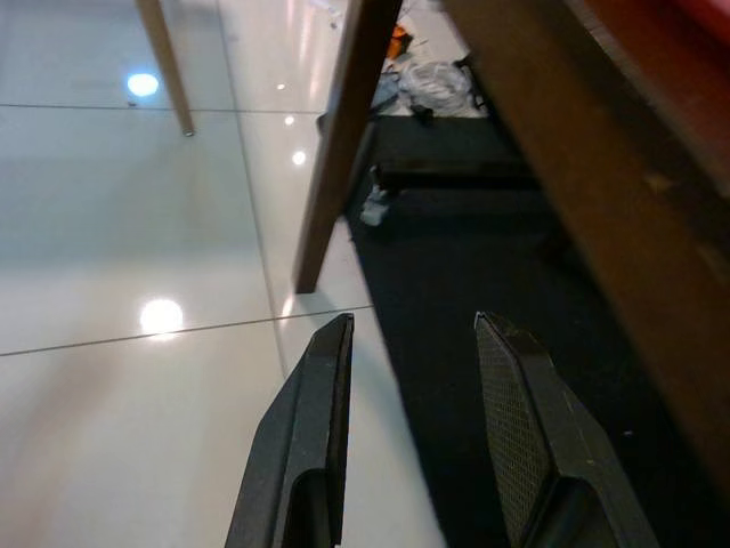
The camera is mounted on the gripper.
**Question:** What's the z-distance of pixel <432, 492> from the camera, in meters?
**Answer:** 0.795 m.

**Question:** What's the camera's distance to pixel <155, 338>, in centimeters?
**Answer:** 81.6 cm.

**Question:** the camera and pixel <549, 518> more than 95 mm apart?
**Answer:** Nope.

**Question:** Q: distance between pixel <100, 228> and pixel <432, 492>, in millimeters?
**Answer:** 786 mm.

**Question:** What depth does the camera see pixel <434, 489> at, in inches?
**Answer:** 31.3 in.

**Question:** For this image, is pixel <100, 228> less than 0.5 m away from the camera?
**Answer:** Nope.

